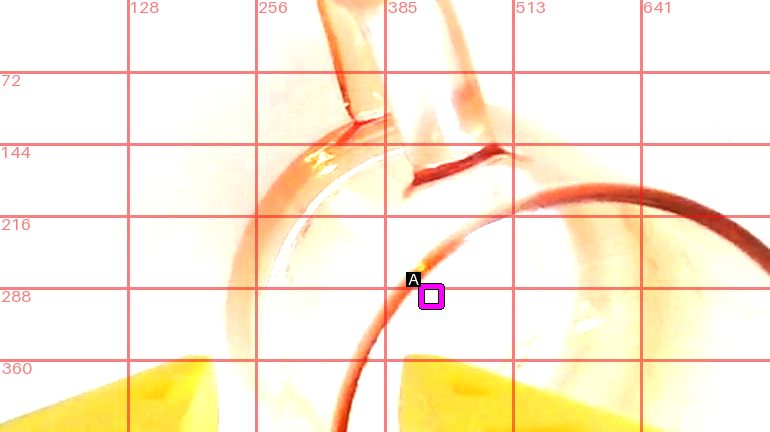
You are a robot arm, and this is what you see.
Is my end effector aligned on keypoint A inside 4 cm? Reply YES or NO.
NO
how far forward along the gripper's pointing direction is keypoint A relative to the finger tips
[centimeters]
7.0 cm
